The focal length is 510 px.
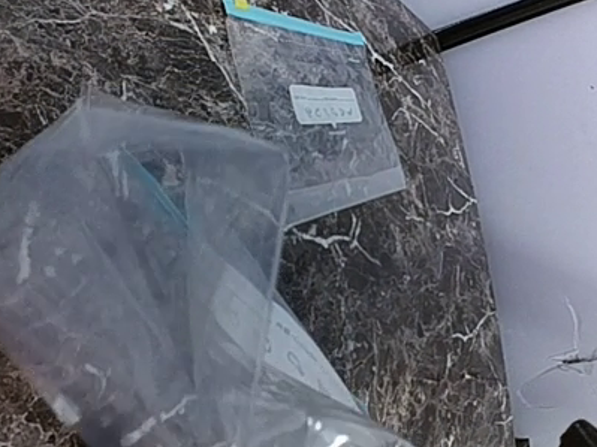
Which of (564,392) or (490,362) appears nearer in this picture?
(490,362)

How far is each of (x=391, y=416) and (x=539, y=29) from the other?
2.335 ft

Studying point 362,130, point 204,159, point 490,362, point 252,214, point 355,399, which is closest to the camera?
point 204,159

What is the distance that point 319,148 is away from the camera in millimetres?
427

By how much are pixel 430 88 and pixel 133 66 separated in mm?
523

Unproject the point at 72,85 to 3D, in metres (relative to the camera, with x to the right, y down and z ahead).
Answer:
(-0.119, -0.070, 0.244)

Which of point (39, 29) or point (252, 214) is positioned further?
point (252, 214)

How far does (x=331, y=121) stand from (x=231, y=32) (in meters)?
0.131

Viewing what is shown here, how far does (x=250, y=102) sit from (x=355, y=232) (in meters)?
0.150

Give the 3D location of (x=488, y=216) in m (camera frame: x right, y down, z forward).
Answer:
(0.319, -0.010, 0.824)

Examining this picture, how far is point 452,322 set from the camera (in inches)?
22.83

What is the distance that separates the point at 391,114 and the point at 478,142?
342mm

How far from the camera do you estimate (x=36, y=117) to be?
225 mm

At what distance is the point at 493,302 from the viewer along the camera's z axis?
2.389 ft

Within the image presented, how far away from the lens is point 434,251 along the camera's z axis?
22.78 inches

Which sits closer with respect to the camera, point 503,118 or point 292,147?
point 292,147

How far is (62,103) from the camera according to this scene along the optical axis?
0.238 m

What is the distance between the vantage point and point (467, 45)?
869mm

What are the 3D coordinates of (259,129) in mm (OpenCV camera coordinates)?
(-28, -68, 368)

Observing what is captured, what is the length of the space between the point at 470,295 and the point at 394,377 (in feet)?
0.835

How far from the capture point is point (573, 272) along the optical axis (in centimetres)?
72.9

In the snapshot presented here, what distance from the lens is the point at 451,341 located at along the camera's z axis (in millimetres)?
560

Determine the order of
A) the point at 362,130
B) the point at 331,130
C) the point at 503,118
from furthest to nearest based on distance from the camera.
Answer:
the point at 503,118
the point at 362,130
the point at 331,130
